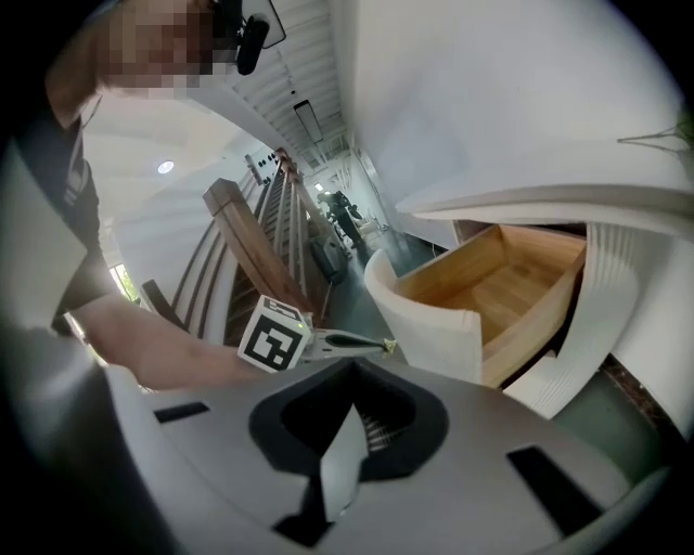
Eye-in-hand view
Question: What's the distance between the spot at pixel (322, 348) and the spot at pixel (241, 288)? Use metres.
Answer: 2.31

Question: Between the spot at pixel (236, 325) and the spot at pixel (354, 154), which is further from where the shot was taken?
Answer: spot at pixel (354, 154)

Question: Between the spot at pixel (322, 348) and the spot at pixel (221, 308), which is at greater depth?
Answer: spot at pixel (221, 308)

